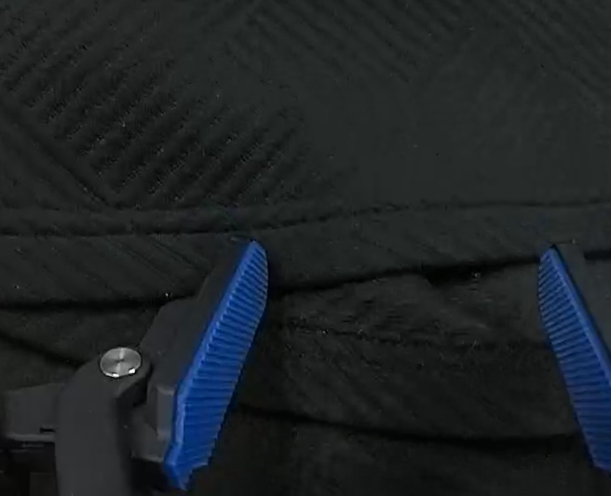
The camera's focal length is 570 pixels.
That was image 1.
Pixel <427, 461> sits 14.7 cm from the camera.
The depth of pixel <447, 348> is 15.1 cm.
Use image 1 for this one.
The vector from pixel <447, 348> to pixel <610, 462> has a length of 7.9 cm.
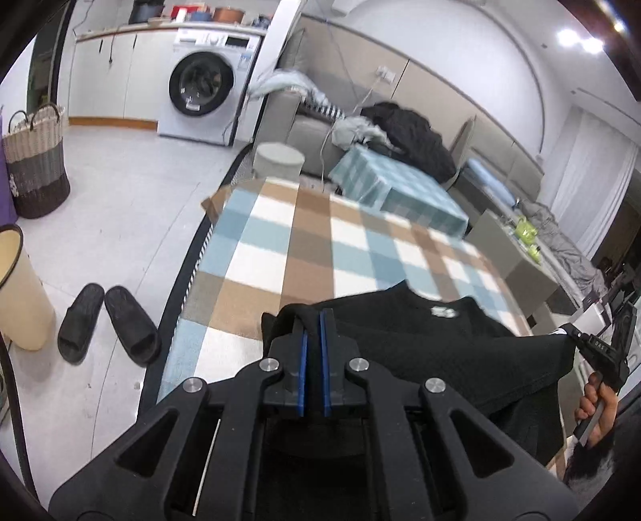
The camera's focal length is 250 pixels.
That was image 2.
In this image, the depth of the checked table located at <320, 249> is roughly 40.6 cm.
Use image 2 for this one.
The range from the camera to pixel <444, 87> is 203.4 cm.
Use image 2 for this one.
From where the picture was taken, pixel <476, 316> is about 39.9 cm away.
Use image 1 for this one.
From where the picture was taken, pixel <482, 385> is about 15.0 cm away.
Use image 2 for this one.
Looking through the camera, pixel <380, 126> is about 170.4 cm away.
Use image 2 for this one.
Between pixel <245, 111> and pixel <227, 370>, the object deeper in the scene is pixel <245, 111>.
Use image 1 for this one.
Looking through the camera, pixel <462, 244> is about 15.7 cm away.
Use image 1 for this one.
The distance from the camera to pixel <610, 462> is 7.2 cm.
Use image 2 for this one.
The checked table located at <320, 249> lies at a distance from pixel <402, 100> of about 256.8 cm.
